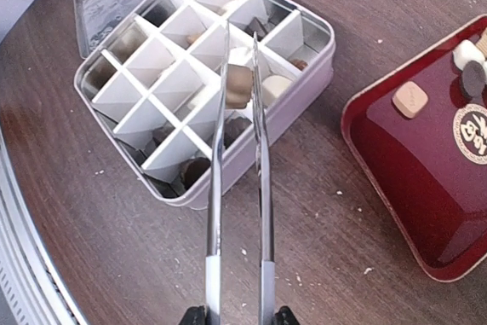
Would a gripper entering from the left border of the photo reach the red tray at (444,196) sooner than one entering from the right border?
No

If the robot turns its camera a little to the right, does the red tray at (444,196) move toward the middle of the view?
Yes

